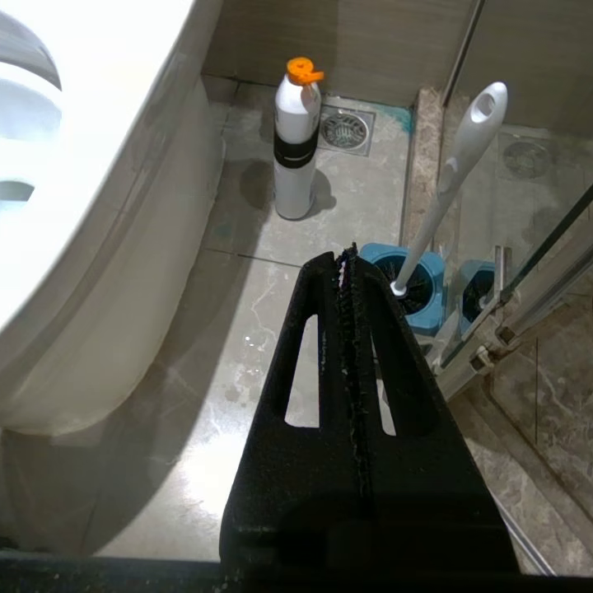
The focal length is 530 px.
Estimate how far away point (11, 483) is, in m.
0.658
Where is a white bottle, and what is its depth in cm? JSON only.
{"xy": [296, 118], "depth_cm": 63.6}
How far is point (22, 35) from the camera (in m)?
0.458
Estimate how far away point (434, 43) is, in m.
0.801
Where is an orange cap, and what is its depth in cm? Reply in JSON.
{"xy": [301, 64], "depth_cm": 60.1}
